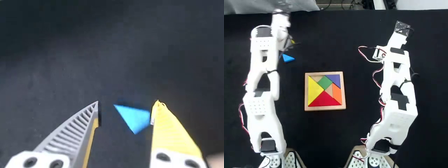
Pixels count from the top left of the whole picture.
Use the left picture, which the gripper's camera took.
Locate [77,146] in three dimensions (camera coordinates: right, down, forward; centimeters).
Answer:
(-1.6, 3.3, 8.2)

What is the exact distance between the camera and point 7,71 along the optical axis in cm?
20.8

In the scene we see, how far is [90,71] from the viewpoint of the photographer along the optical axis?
0.187 m

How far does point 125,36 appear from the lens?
0.180 m

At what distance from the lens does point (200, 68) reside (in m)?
0.164

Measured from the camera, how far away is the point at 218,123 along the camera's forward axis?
0.159 m

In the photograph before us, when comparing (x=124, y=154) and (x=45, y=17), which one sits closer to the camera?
(x=124, y=154)

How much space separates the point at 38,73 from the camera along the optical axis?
0.199m

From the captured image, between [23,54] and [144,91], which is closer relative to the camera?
[144,91]

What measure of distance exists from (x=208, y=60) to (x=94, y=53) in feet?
0.399

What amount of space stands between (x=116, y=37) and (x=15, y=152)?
0.622ft

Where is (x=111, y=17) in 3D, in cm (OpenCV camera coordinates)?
(0.4, -7.4, 18.3)

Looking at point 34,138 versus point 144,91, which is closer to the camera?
point 144,91

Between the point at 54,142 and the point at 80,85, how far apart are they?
4.26 inches

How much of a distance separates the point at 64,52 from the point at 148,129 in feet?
0.433

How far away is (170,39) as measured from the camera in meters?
0.170

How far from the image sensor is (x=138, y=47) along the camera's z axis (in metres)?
0.177
